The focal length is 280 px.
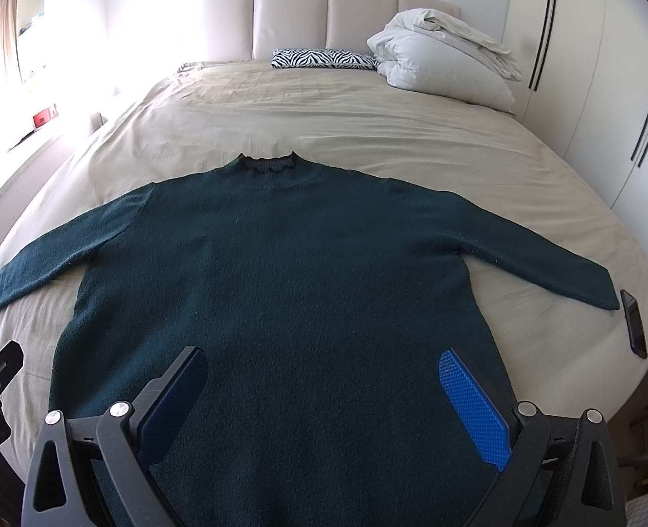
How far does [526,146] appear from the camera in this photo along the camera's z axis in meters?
0.731

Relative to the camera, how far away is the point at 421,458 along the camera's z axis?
17.2cm

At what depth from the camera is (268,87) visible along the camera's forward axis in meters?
0.906

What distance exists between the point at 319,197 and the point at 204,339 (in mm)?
249

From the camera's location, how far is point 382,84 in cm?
104.3

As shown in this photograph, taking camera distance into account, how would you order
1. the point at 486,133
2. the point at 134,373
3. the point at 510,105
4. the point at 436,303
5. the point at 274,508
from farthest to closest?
1. the point at 510,105
2. the point at 486,133
3. the point at 436,303
4. the point at 134,373
5. the point at 274,508

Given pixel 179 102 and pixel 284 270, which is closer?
pixel 284 270

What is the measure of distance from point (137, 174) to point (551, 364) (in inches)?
27.07

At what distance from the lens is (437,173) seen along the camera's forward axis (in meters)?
0.485

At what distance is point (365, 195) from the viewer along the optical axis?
0.404m

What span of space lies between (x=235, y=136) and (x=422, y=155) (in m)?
0.394

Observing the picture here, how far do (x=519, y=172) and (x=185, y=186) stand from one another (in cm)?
73.2

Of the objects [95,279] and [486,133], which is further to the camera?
[486,133]

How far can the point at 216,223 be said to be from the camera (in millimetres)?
343

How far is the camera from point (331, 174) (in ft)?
1.442

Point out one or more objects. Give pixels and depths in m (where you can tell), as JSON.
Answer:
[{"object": "zebra-print pillow", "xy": [322, 58], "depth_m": 1.252}, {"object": "bundled white duvet", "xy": [445, 67], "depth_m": 0.876}, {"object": "beige bed", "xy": [377, 112], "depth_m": 0.711}, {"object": "dark phone", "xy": [633, 323]}]

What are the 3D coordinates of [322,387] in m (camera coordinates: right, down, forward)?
(-0.001, 0.100, 0.213)

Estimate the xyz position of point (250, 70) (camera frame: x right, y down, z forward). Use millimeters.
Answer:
(-388, -1017, 1204)
